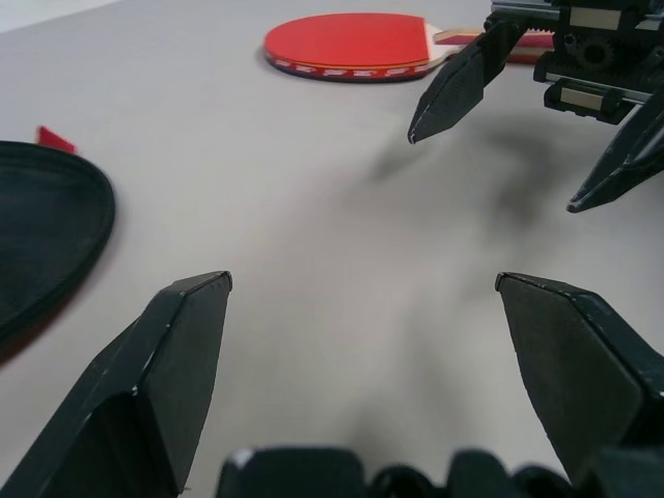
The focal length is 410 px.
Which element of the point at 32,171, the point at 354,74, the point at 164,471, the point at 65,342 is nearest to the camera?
the point at 164,471

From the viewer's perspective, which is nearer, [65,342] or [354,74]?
[65,342]

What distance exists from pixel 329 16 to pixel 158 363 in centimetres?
46.5

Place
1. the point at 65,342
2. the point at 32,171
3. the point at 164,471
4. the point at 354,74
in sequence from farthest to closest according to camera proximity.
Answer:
the point at 354,74 > the point at 32,171 > the point at 65,342 > the point at 164,471

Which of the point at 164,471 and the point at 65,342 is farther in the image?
the point at 65,342

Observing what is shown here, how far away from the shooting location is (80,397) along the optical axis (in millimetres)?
59

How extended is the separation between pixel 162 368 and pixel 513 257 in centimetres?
17.0

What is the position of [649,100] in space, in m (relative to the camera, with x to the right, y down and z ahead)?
(0.105, -0.050, 0.133)

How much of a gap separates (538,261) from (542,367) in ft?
0.386

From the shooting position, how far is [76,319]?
0.169 m

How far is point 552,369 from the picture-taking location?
0.263 feet

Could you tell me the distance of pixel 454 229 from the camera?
205mm

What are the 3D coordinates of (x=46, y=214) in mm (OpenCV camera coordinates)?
(-146, -19, 207)

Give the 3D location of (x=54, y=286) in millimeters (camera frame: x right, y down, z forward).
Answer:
(-117, 15, 170)

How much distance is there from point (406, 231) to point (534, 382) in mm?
122

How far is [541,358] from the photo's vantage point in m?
0.085

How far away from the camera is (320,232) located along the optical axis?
204mm

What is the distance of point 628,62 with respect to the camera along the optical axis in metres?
0.168

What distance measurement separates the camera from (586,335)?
70 millimetres

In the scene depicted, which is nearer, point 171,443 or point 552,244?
point 171,443

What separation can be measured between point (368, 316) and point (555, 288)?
0.092 m

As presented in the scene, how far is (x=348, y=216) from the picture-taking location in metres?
0.213

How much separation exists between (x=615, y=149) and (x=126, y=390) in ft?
0.484
